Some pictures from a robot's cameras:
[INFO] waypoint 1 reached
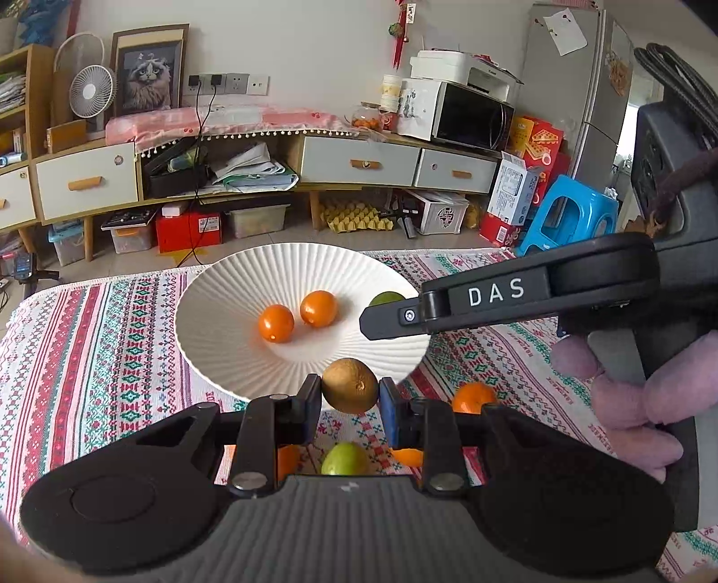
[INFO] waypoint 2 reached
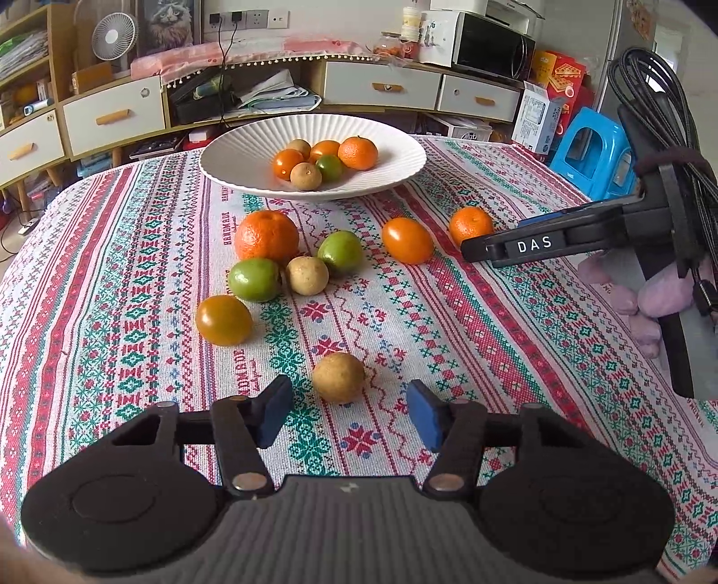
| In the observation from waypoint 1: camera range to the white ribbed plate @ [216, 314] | 11 inches |
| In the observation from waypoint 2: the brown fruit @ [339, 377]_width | 1 inch |
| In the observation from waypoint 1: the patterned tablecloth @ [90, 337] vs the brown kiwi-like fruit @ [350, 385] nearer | the brown kiwi-like fruit |
